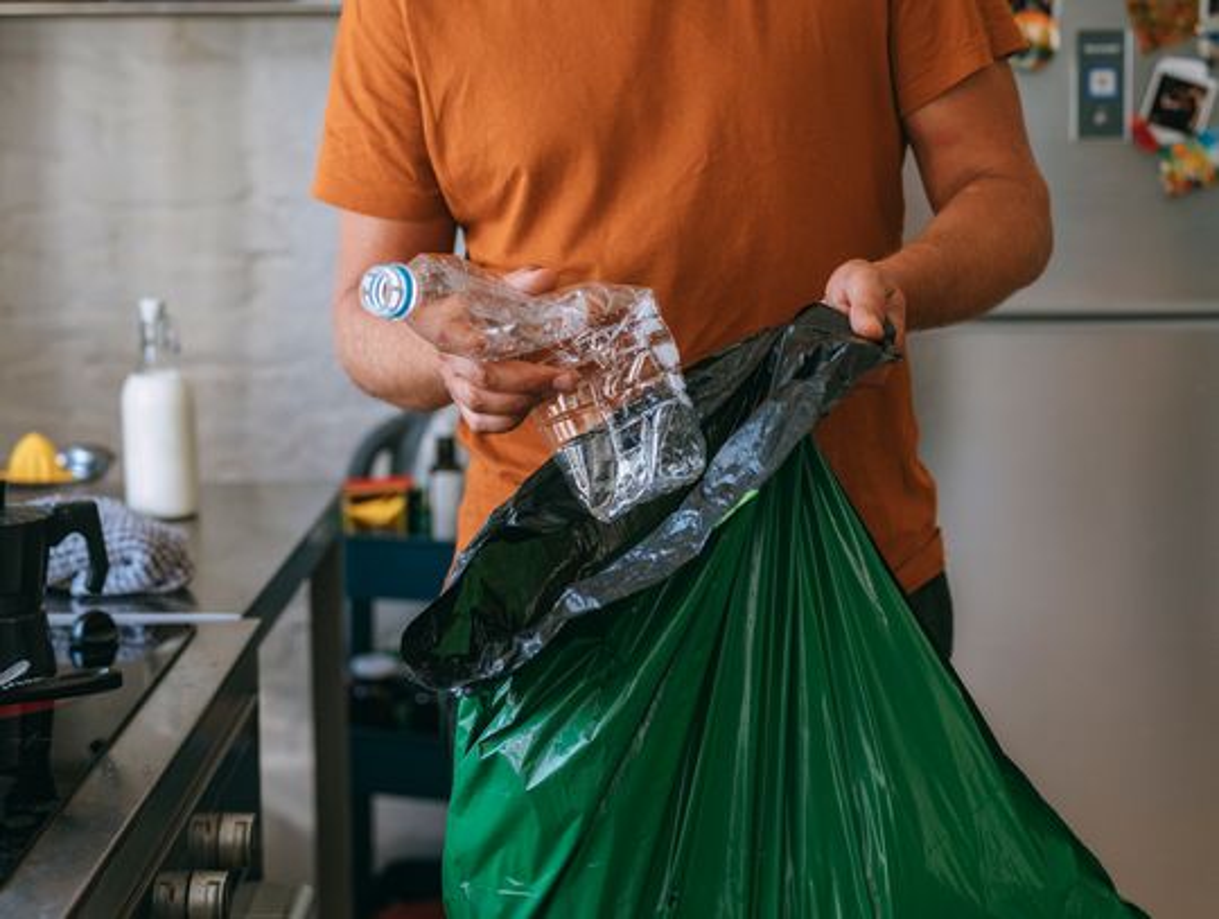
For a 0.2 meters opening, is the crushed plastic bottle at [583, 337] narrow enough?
Yes.
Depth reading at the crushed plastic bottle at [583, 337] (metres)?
About 1.77 meters.
